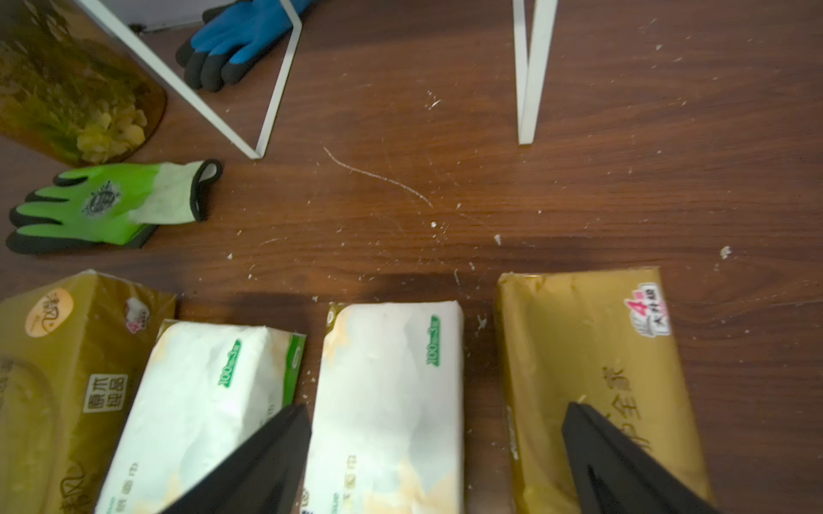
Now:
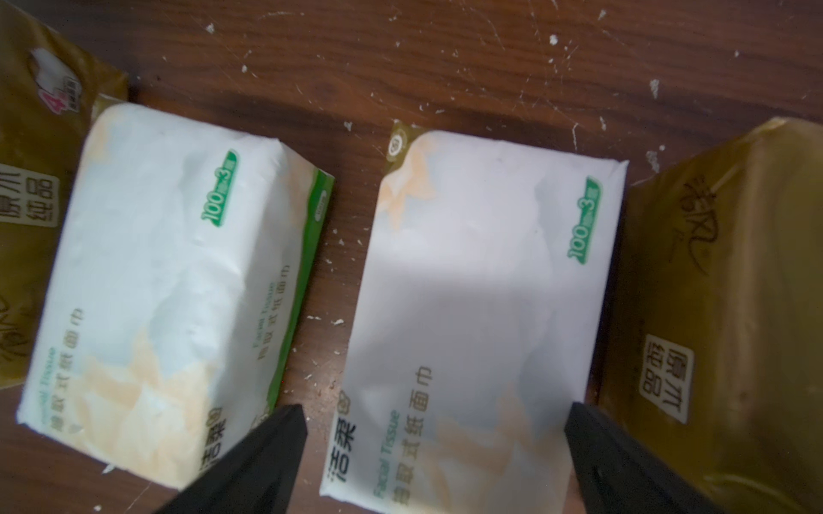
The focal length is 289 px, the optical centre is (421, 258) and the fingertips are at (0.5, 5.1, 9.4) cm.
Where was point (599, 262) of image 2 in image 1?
[448, 363]
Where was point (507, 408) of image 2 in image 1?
[404, 474]
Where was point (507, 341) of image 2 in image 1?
[398, 426]
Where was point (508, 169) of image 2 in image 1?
[389, 319]
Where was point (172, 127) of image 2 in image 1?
[204, 331]
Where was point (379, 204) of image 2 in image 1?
[323, 353]
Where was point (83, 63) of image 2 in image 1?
[152, 298]
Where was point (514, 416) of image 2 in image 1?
[409, 479]
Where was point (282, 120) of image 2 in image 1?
[273, 303]
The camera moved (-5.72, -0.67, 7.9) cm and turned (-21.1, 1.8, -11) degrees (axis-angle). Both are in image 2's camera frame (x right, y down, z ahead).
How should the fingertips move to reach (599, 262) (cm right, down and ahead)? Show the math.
Match in image 1: (448, 363)
Lens distortion: small
Without the rotation = (448, 363) rotated by (21.1, -1.8, 11) degrees = (428, 255)
Parallax in x = 428 - 599 = -171 px
Pixels from centre = 428 - 421 = 7 px
Depth = (focal length * move right - pixels from centre * move ahead) / parallax = (289 * (-5.72) - 7 * 7.9) / (-171) = (-1653.08 - 55.3) / (-171) = -1708.38 / (-171) = 10.0 cm
Right of the camera = (x - centre x) * depth / focal length = (599 - 421) * 10.0 / 289 = 6.2 cm
Down from the camera = (y - centre y) * depth / focal length = (262 - 258) * 10.0 / 289 = 0.1 cm
From the fingertips = (right, down, depth) - fingertips = (6.2, 0.1, 10.0) - (0.5, 5.1, 9.4) = (5.7, -5.0, 0.6) cm
Between the fingers? no
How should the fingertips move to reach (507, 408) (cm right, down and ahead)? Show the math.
Match in image 1: (404, 474)
Lens distortion: small
Without the rotation = (404, 474) rotated by (21.1, -1.8, 11) degrees = (373, 334)
Parallax in x = 373 - 507 = -134 px
Pixels from centre = 373 - 421 = -48 px
Depth = (focal length * move right - pixels from centre * move ahead) / parallax = (289 * (-5.72) - (-48) * 7.9) / (-134) = (-1653.08 - (-379.2)) / (-134) = -1273.88 / (-134) = 9.5 cm
Right of the camera ≈ 2.8 cm
Down from the camera ≈ 4.6 cm
From the fingertips = (right, down, depth) - fingertips = (2.8, 4.6, 9.5) - (0.5, 5.1, 9.4) = (2.3, -0.5, 0.1) cm
Between the fingers? maybe
